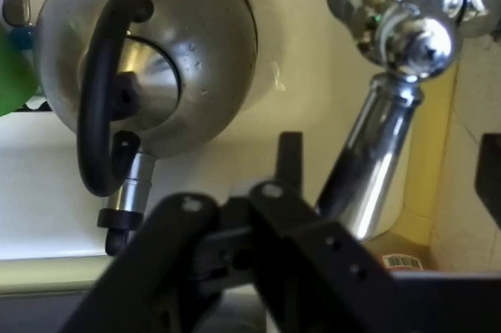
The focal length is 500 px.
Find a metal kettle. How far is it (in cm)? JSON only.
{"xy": [197, 31], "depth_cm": 38.7}
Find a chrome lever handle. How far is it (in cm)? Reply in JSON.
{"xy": [371, 154], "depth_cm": 14.7}
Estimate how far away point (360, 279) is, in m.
0.086
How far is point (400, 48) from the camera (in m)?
0.136
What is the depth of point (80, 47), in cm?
38.4
